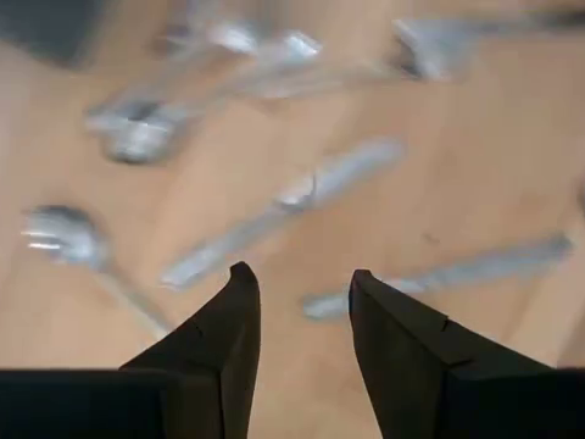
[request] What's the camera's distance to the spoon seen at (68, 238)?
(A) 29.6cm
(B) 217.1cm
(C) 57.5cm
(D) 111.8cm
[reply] A
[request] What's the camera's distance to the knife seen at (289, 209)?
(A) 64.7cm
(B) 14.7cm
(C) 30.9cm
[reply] C
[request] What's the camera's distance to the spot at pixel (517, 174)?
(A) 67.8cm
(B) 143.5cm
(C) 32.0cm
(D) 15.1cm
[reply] C
